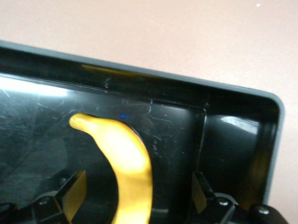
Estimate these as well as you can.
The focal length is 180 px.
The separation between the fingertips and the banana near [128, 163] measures 2.2 cm.
